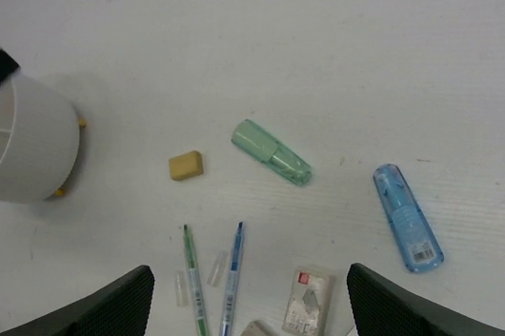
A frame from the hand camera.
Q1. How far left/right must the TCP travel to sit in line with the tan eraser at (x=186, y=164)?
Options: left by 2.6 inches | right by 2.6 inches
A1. left by 2.6 inches

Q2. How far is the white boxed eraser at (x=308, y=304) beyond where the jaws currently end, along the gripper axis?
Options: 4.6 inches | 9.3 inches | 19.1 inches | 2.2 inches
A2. 2.2 inches

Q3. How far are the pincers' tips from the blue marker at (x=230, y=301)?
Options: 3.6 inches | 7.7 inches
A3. 7.7 inches

